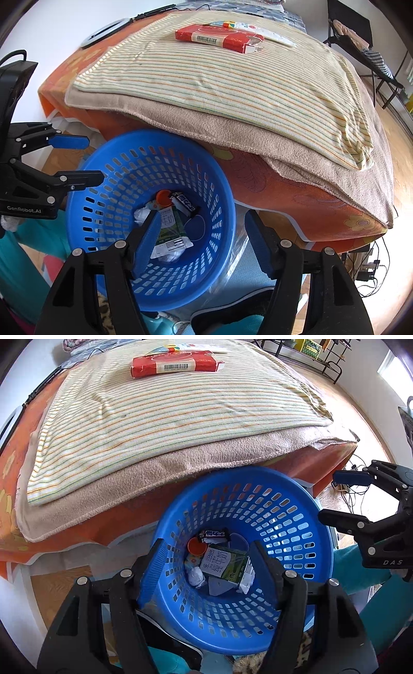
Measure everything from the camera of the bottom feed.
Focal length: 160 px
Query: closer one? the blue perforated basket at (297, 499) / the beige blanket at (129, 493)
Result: beige blanket
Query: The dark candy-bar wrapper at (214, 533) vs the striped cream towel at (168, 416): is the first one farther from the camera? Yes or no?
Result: Yes.
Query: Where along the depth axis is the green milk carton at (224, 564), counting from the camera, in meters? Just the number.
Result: 0.334
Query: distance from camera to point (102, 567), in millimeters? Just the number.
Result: 340
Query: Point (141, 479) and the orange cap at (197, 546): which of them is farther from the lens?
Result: orange cap at (197, 546)
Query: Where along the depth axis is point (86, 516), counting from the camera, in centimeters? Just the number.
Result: 11.4
